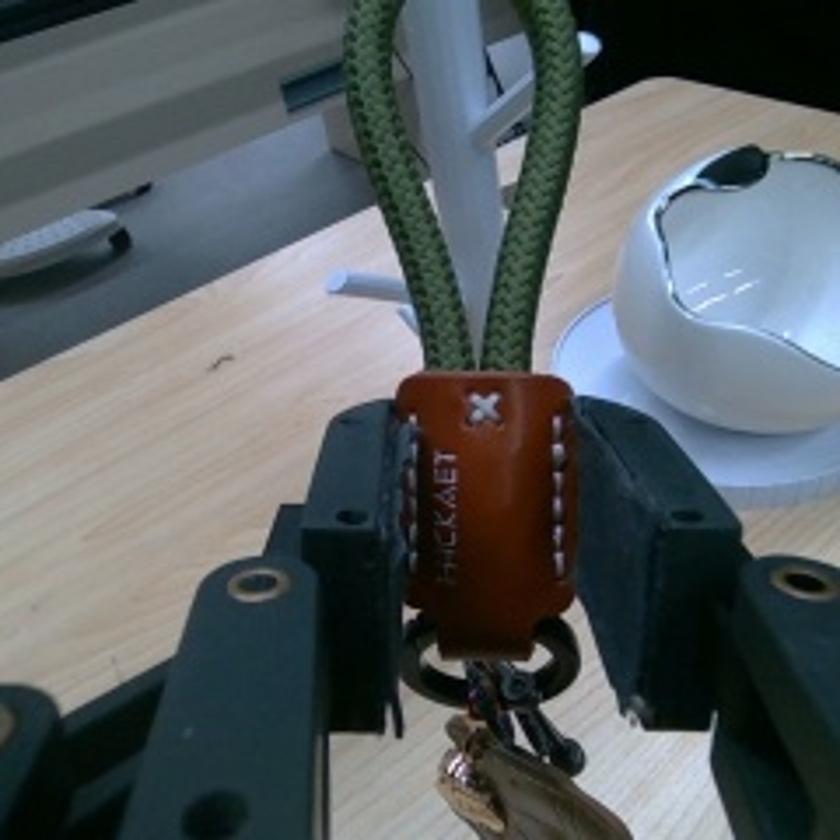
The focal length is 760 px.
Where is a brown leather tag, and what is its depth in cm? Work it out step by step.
Position in the image: (488, 516)
Edges: (483, 374), (494, 657)
Span in pixels = √((494 − 483)² + (657 − 374)²) = 283 px
True span ≈ 3.6 cm
Depth = focal length × true span ÷ span in pixels = 760 × 3.6 ÷ 283 = 9.7 cm
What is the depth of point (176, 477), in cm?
40.9
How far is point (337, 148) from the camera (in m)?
2.447
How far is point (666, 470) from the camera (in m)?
0.085
